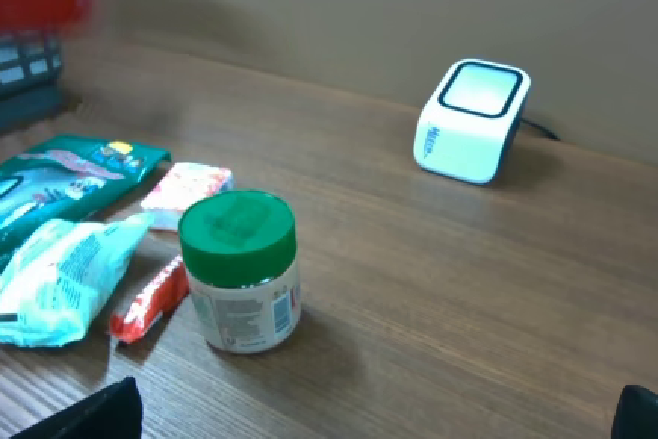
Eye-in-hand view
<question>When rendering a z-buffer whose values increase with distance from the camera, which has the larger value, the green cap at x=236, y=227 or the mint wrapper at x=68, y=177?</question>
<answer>the mint wrapper</answer>
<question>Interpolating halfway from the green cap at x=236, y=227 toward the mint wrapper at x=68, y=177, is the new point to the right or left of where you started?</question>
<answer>left</answer>
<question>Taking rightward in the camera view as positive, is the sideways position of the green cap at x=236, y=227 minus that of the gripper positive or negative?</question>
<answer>negative</answer>
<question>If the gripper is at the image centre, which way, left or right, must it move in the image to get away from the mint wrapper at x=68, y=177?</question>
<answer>right</answer>
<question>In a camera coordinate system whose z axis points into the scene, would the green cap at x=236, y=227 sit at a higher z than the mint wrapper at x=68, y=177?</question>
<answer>no</answer>
